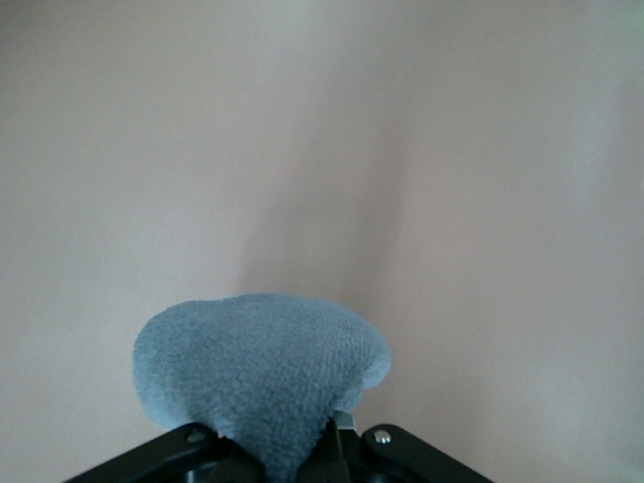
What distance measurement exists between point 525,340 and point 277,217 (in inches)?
12.36

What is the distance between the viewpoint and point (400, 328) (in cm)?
40.8

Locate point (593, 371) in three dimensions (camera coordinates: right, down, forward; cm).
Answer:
(31.9, 15.0, 46.0)

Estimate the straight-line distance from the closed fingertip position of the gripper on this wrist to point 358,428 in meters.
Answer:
0.24

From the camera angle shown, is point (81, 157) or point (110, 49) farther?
point (110, 49)

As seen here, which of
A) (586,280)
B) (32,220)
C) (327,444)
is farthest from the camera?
(586,280)

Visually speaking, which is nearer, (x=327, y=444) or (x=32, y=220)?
(x=327, y=444)

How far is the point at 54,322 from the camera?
1.076 ft

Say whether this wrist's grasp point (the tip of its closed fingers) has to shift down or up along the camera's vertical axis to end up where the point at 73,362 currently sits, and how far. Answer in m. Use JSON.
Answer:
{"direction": "down", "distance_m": 0.036}

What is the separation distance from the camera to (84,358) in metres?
0.33

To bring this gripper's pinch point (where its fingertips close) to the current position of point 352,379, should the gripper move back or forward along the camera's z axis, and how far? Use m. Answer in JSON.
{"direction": "back", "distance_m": 0.044}

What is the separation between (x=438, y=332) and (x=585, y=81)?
1.428 feet

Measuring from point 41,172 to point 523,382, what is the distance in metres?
0.53

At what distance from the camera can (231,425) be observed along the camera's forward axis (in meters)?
0.10

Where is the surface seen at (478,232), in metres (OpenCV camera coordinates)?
(0.180, -0.015, 0.456)

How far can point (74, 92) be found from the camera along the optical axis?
369 millimetres

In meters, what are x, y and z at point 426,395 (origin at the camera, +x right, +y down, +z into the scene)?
(0.104, 0.155, 0.400)

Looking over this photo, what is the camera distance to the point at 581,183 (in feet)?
1.68

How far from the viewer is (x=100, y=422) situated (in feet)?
1.06

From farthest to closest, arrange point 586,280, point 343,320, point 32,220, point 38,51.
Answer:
point 586,280, point 38,51, point 32,220, point 343,320

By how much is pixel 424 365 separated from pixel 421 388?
0.02 m

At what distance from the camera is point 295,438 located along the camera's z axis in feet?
0.34

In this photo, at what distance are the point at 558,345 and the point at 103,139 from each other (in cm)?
53.9

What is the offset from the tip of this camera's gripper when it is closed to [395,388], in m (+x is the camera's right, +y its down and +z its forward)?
(0.082, 0.082, 0.229)

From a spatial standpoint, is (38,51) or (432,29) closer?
(38,51)

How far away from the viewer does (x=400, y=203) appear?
43.6 centimetres

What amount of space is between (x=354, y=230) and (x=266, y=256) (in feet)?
0.32
